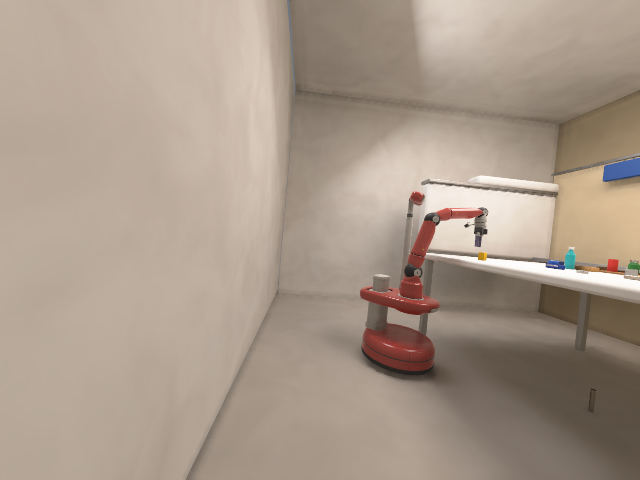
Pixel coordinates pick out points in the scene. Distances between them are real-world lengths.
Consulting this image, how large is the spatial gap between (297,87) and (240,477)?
3495 mm

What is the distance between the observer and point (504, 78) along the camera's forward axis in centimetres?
248.7

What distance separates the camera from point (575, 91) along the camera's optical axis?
258.5 centimetres

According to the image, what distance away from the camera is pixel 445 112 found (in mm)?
3149

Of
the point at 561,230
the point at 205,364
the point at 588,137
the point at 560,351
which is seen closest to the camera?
the point at 205,364

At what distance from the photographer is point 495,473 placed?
0.86 m

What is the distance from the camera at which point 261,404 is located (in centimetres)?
109.0

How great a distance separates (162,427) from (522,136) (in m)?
4.56

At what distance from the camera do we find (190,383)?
28.14 inches

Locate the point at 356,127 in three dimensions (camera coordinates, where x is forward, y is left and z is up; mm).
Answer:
(3078, -482, 1484)

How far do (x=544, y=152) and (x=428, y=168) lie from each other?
1686 mm

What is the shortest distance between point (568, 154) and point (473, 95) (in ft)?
5.27

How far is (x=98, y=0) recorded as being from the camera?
318 millimetres

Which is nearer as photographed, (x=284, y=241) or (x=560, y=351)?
(x=560, y=351)

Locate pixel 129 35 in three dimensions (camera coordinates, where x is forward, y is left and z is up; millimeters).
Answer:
(374, 305, 328)

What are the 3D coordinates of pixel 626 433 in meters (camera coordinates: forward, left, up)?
(1.117, -1.467, -0.926)

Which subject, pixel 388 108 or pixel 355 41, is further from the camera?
pixel 388 108

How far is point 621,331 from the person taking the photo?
2.45m

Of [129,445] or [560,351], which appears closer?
[129,445]

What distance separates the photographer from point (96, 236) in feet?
1.14

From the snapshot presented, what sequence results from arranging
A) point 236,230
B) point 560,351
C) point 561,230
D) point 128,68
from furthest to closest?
point 561,230
point 560,351
point 236,230
point 128,68

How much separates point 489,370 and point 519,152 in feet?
10.22

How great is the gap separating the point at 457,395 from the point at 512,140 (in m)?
3.51
